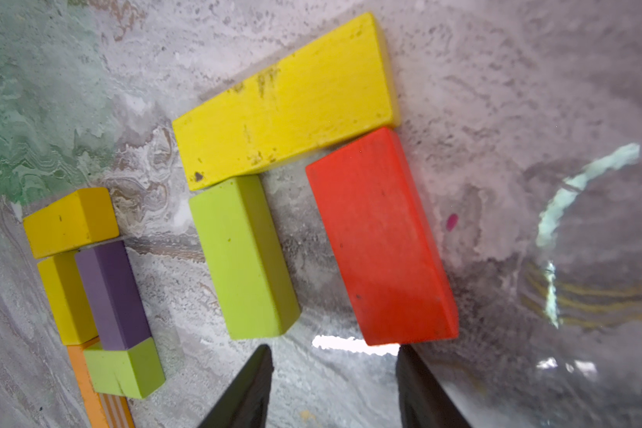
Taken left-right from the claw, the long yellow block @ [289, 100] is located 1.4 centimeters left.
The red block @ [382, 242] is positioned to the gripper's right.
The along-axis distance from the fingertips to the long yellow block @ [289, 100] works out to 2.8 centimeters.
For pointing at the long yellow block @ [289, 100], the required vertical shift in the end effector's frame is up.
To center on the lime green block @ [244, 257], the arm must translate left.
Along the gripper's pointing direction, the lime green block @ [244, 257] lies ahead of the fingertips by 2.2 centimeters.
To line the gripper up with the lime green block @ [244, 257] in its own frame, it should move 3.5 centimeters left and 2.7 centimeters up.
